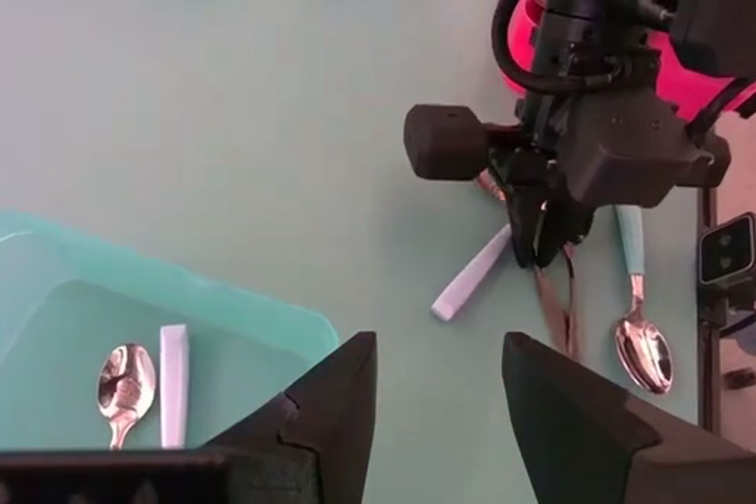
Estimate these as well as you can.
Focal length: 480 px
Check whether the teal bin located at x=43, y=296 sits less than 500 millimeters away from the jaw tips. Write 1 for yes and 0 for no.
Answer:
1
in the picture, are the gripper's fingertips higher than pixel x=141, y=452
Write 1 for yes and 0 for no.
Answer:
1
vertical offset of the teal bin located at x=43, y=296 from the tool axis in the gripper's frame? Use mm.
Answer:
down 52 millimeters
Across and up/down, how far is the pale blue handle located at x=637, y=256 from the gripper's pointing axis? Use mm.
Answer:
right 160 millimeters, down 52 millimeters
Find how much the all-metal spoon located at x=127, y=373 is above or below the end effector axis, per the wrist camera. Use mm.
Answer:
down 86 millimeters
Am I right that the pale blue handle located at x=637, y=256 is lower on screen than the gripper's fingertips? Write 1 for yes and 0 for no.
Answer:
0
